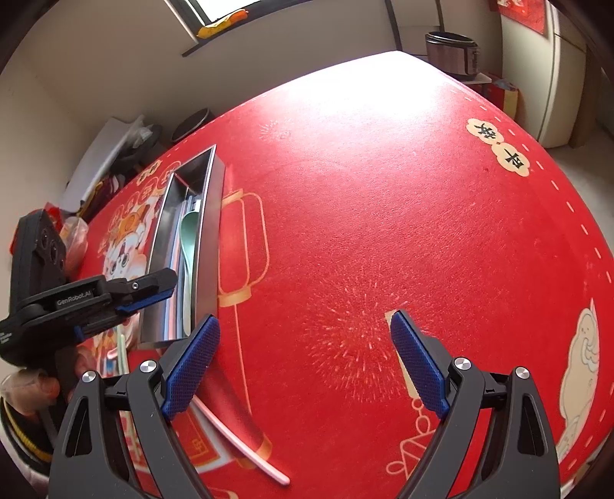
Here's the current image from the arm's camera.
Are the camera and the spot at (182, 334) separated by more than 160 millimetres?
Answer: yes
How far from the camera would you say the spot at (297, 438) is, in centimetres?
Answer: Depth: 14.8 centimetres.
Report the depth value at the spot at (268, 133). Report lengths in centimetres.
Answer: Estimated at 34.6 centimetres.
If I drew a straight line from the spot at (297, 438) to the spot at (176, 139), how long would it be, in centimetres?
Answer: roughly 119.3 centimetres
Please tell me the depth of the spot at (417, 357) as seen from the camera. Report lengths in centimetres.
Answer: About 8.1 centimetres.
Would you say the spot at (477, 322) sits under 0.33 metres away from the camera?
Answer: yes
